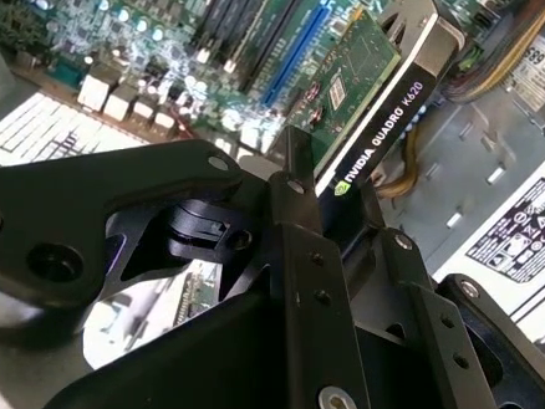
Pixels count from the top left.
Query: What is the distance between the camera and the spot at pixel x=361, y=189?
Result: 144mm.
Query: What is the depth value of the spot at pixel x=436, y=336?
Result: 86mm.
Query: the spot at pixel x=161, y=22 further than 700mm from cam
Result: No.
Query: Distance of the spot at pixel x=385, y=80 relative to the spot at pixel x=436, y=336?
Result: 69mm.
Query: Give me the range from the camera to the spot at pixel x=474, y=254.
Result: 291mm.
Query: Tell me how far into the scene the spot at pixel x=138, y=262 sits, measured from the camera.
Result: 108mm.
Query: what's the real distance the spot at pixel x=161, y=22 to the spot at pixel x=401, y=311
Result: 325mm.
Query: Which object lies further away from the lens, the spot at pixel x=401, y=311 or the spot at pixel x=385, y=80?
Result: The spot at pixel x=385, y=80.
